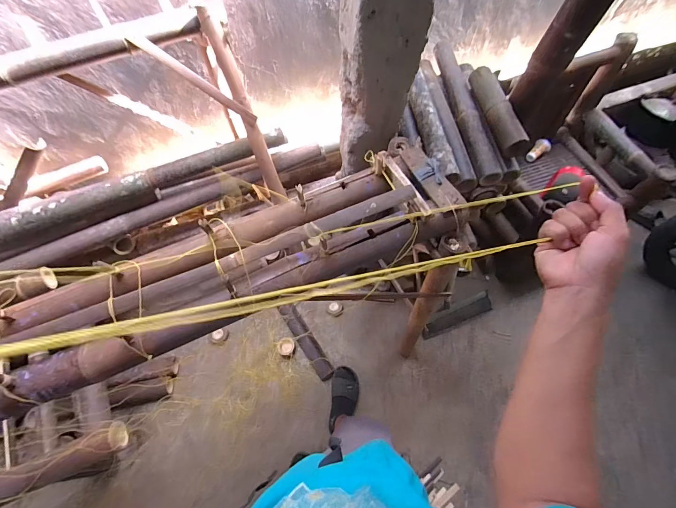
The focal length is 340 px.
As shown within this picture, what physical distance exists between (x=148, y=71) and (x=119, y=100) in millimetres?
191

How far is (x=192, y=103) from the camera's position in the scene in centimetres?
147.1

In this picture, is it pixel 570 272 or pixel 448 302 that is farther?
pixel 448 302

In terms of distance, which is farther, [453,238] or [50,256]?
[50,256]

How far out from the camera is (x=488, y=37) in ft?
5.804

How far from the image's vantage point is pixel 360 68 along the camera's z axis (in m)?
0.804

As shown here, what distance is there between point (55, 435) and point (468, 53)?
240.9cm

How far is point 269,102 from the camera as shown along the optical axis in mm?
1601

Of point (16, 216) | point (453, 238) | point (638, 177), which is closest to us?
point (453, 238)

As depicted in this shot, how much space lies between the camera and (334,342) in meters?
1.520

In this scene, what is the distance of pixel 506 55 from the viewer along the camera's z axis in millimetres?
1885

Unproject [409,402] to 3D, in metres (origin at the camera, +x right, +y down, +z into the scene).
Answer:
(0.299, 0.626, 1.434)

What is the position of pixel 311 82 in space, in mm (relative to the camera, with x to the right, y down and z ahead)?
(-124, -803, 1598)

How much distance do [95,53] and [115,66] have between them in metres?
0.325

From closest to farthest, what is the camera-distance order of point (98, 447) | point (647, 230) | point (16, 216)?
1. point (98, 447)
2. point (16, 216)
3. point (647, 230)

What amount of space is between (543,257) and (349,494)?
35.6cm

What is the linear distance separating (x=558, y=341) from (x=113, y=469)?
63.44 inches

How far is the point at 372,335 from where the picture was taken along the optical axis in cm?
153.4

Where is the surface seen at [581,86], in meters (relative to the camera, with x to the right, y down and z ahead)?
(1.045, -0.719, 1.461)

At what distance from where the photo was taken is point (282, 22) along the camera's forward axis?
51.56 inches

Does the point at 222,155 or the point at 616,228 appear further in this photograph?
the point at 222,155

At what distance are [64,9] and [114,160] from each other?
65.1cm

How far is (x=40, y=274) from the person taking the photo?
1.116 metres
